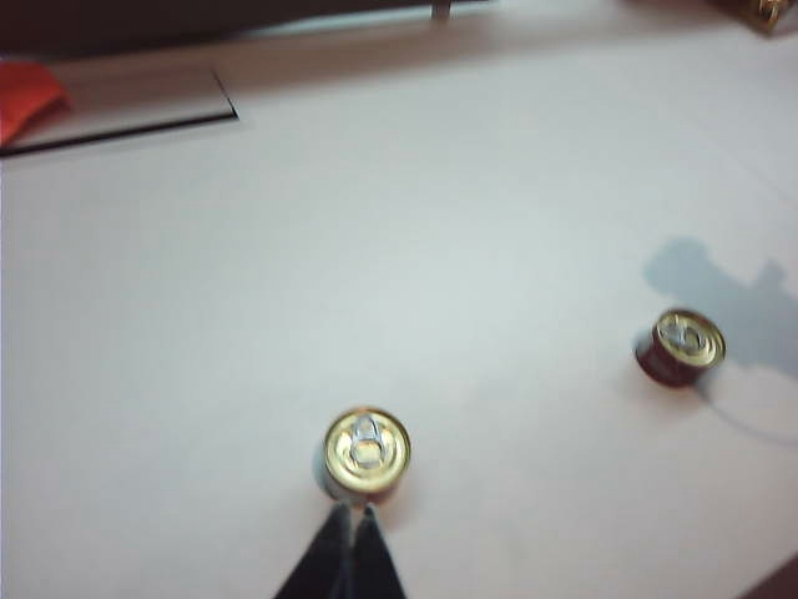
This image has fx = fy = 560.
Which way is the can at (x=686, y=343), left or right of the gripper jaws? right
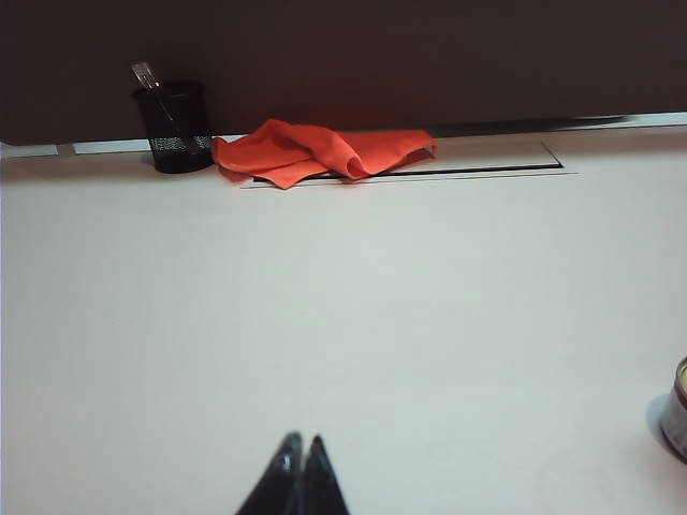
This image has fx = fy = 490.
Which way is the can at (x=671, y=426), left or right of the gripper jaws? right
